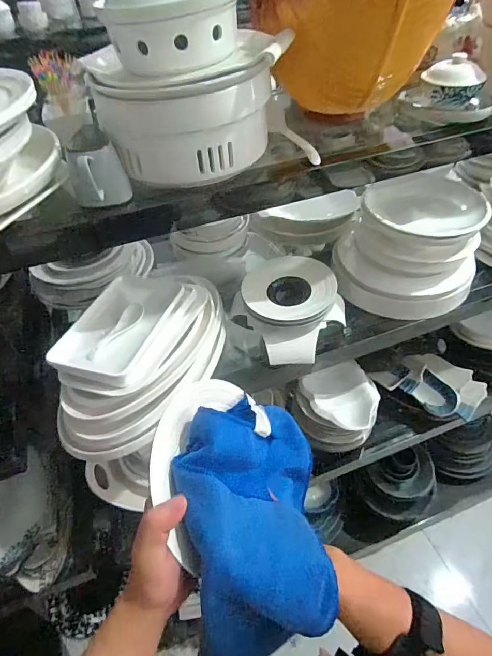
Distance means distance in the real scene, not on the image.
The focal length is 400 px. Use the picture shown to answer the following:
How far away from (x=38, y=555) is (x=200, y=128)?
0.93m

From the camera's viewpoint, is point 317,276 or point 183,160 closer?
point 183,160

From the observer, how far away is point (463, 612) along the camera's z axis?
138.4 cm

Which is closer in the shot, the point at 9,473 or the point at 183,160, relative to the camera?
the point at 183,160

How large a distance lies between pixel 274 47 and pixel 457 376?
0.93 metres

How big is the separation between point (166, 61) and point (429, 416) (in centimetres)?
100.8

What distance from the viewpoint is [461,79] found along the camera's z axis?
0.72 meters

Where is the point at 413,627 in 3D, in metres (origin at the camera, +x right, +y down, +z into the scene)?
(0.152, 0.272, 0.350)

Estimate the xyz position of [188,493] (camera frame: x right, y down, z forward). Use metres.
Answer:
(-0.052, 0.154, 0.368)

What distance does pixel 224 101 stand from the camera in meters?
0.55

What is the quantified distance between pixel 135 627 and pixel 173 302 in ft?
1.75

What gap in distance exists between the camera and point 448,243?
764 millimetres

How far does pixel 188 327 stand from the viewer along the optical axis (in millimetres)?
779

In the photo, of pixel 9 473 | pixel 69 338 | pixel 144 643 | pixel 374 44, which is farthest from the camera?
pixel 9 473

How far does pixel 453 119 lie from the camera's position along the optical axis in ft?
2.50

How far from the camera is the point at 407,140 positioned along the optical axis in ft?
2.73

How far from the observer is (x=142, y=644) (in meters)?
0.34

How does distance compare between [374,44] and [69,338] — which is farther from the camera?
[69,338]

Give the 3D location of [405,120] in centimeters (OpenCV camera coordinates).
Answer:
(32.9, -42.2, 82.5)

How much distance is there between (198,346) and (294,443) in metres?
0.35

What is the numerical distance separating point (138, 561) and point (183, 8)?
61.3cm

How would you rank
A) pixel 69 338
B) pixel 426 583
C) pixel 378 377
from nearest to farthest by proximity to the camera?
pixel 69 338 < pixel 378 377 < pixel 426 583

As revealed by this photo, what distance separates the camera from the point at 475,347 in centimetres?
114.5
